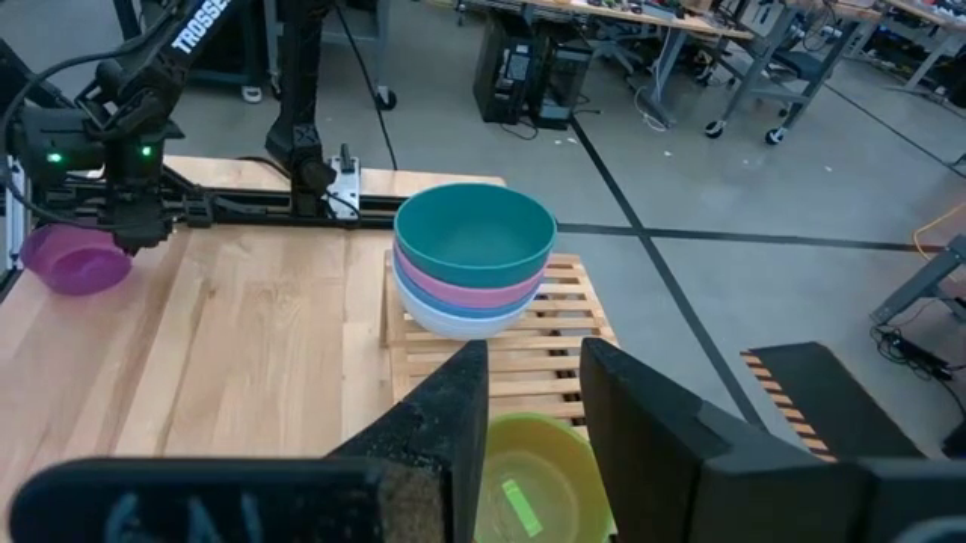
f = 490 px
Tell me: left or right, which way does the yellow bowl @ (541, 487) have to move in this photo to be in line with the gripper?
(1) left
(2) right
1
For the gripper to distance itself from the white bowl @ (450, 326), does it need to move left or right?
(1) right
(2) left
1
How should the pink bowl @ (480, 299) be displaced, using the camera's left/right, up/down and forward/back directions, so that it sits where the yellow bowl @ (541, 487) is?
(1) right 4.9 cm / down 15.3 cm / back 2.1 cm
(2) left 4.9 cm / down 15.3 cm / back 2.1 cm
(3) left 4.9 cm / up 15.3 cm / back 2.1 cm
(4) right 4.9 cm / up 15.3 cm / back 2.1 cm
1
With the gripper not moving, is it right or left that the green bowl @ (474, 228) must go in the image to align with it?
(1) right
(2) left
1
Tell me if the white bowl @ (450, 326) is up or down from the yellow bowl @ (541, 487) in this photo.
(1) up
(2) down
1
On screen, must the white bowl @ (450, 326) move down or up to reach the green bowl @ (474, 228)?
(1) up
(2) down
1
